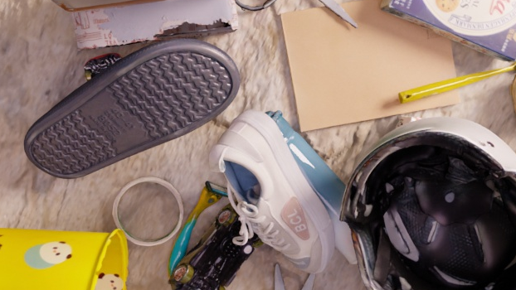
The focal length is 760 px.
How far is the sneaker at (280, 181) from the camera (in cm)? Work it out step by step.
Opposite edges: (232, 121), (321, 272)
Actual size across the view: about 20.4 cm
Apparent size = sqrt((321 - 232)^2 + (272 - 121)^2) = 175 px
Distance = focal length * actual size / apparent size = 760 * 20.4 / 175 = 88.6 cm
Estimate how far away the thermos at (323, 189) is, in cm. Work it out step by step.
Opposite edges: (276, 111), (355, 264)
Actual size across the view: about 21.4 cm
Apparent size = sqrt((355 - 276)^2 + (264 - 111)^2) = 172 px
Distance = focal length * actual size / apparent size = 760 * 21.4 / 172 = 94.6 cm
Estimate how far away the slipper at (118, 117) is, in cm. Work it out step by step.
Opposite edges: (28, 159), (230, 57)
Actual size across the view: about 25.6 cm
Apparent size = sqrt((230 - 28)^2 + (159 - 57)^2) = 226 px
Distance = focal length * actual size / apparent size = 760 * 25.6 / 226 = 86.1 cm
